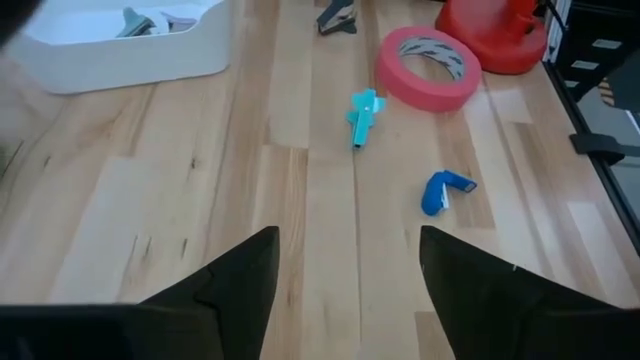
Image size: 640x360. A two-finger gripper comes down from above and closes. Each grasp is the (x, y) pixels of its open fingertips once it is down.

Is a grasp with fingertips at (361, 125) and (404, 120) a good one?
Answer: No

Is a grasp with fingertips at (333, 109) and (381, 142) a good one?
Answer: Yes

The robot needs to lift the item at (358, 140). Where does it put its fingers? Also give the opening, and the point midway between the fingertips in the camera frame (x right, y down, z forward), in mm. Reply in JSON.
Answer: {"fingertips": [[340, 128], [389, 127]], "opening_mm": 50, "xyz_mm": [43, -54, 317]}

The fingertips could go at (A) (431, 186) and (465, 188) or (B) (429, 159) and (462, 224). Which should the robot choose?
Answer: B

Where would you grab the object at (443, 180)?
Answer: [[426, 233], [453, 163]]

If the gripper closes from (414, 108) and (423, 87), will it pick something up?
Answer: Yes

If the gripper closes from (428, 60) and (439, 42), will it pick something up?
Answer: Yes

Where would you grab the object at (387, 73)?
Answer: [[372, 48], [407, 64]]

